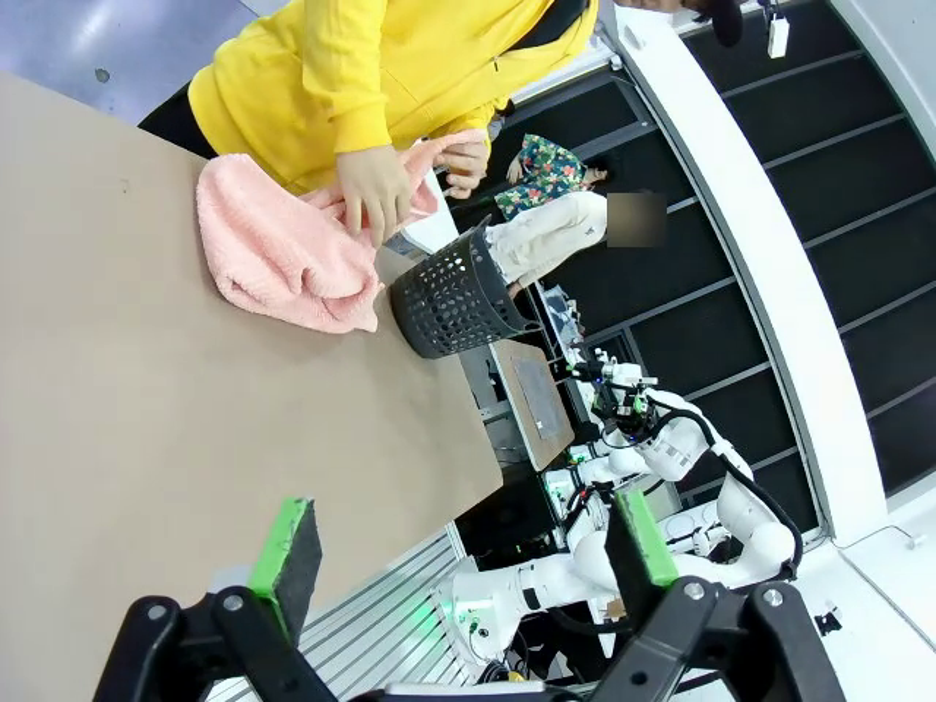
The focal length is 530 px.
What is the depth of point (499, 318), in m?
1.005
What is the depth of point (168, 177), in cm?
55.0
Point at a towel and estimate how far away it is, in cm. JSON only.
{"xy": [284, 256], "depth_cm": 64.1}
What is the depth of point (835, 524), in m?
3.843
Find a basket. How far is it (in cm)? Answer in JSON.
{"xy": [454, 306], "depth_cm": 100.1}
